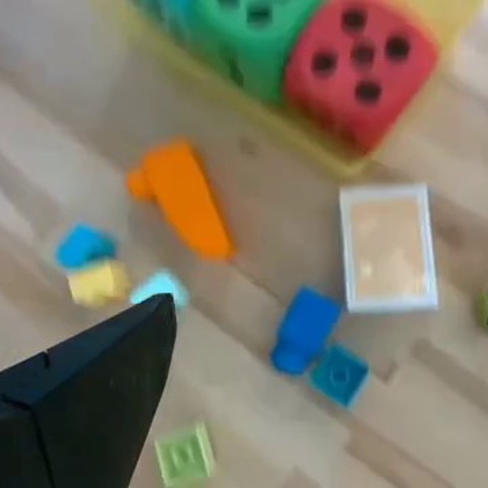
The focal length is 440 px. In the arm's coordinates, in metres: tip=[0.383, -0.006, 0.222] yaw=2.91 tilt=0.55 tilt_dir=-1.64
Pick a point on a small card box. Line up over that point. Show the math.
Small card box: pixel (388, 247)
Going straight down, the gripper lands at: (345, 320)
Error right in the picture ~ 0.032 m
Error up in the picture ~ 0.053 m
Picture right, in the arm's axes = (cos(yaw), sin(yaw)) = (cos(2.91), sin(2.91)) = (-0.973, 0.230)
Picture up, in the arm's axes = (-sin(yaw), cos(yaw)) = (-0.230, -0.973)
Move = error right * picture right + error up * picture up = 0.032 * (-0.973, 0.230) + 0.053 * (-0.230, -0.973) = (-0.043, -0.044) m
Target = tip + move = (0.383, -0.006) + (-0.043, -0.044) = (0.340, -0.050) m
Length of the move = sqrt((-0.043)**2 + (-0.044)**2) = 0.062 m
Lined up to begin with (within 0.02 m)? 0.062 >= 0.02, so no
